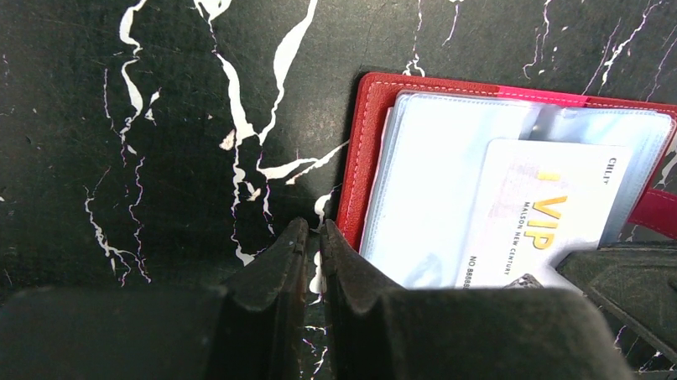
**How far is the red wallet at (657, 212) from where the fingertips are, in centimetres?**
17.3

